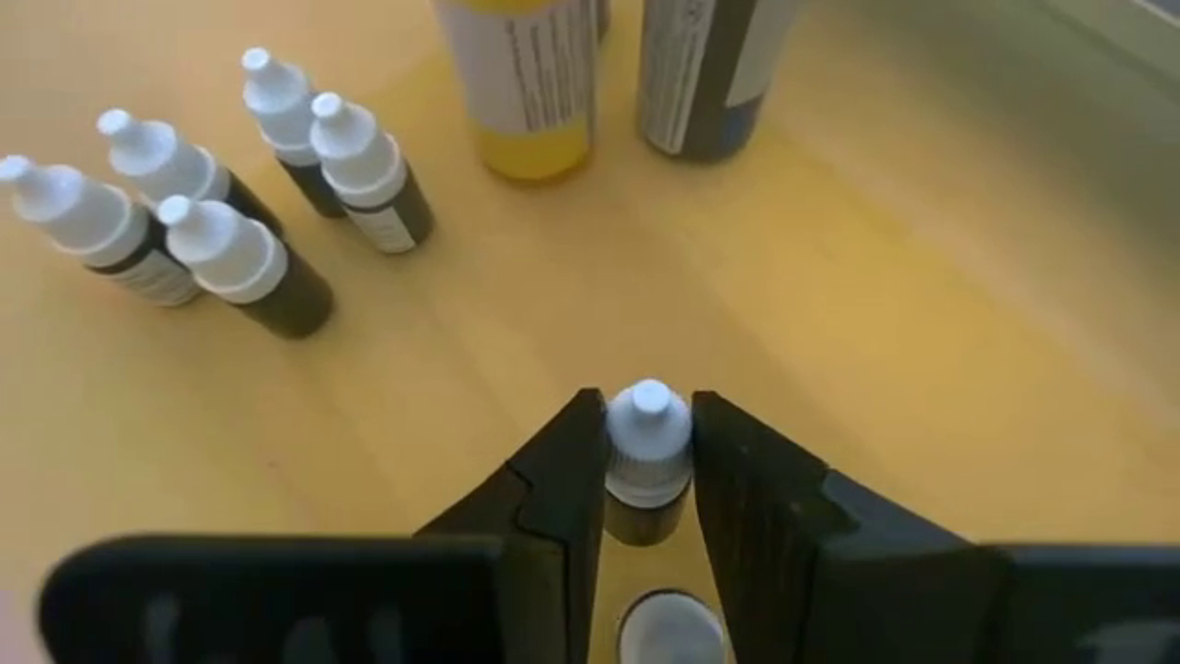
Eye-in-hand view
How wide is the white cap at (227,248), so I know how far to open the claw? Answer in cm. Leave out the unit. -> 1.5
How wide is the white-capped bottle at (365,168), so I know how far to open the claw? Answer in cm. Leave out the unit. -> 1.7
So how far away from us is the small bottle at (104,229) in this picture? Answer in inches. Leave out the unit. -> 5.2
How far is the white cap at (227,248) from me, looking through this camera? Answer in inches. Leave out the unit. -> 4.8
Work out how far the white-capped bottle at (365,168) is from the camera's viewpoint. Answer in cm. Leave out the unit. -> 13.3
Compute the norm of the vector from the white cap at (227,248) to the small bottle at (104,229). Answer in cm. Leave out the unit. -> 3.6
